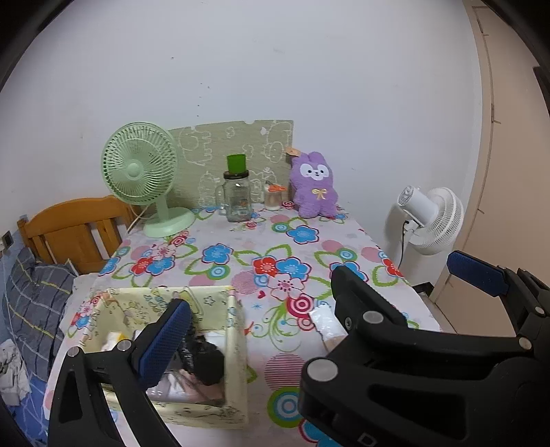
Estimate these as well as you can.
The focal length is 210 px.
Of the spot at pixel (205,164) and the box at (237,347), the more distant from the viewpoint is the spot at pixel (205,164).
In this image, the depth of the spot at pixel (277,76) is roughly 51.2 centimeters.
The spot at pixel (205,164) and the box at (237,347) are 60.2 centimeters apart.
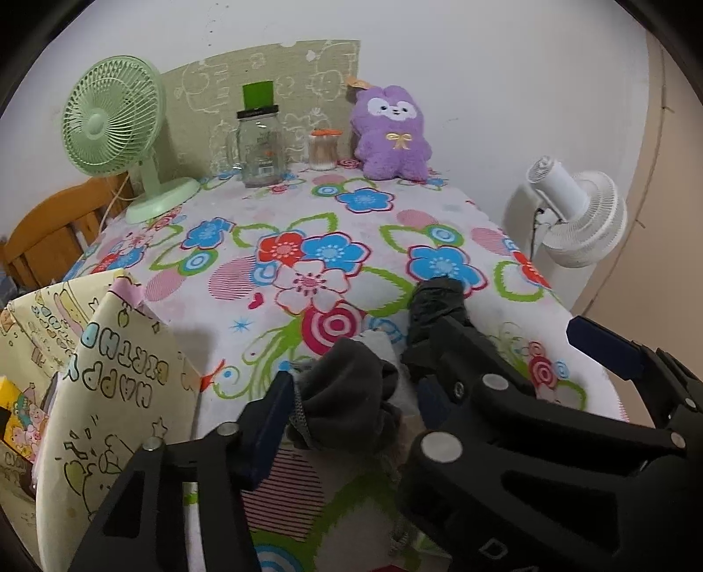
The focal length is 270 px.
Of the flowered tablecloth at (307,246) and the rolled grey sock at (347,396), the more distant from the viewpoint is the flowered tablecloth.
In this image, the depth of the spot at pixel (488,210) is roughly 65.4 centimeters.
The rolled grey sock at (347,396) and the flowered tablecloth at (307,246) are 19.2 centimeters apart.
